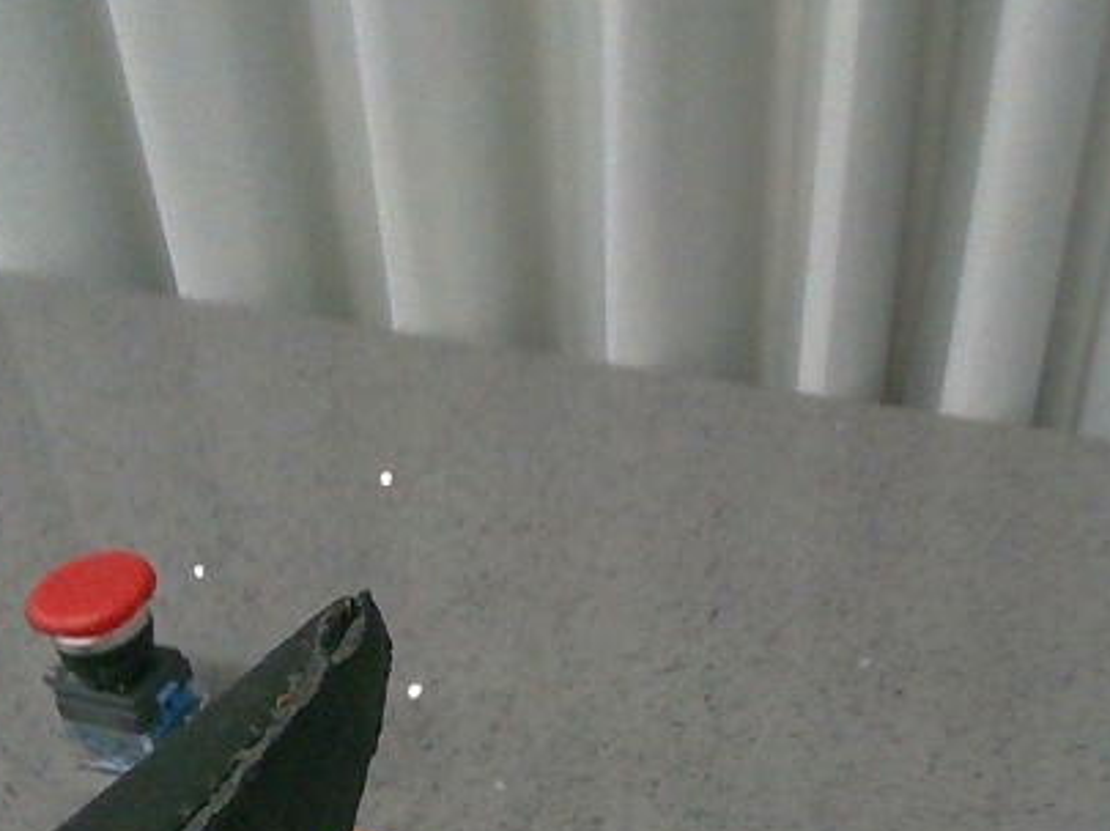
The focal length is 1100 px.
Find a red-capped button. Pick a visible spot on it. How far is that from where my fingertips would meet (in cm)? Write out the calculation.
Where the fingertips would meet: at (790, 623), depth ≈ 10.0 cm
Red-capped button: at (97, 591), depth ≈ 35.7 cm
Forward = object depth − fingertip depth = 35.7 − 10.0 = 25.7 cm
Right of the fingertips ≈ -20.8 cm
Down from the fingertips ≈ 4.8 cm
Distance = √(forward² + right² + down²) = √(25.7² + (-20.8)² + 4.8²) = 33.4 cm
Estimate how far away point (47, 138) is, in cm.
69.8
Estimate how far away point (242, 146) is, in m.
0.669
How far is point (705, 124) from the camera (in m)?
0.606
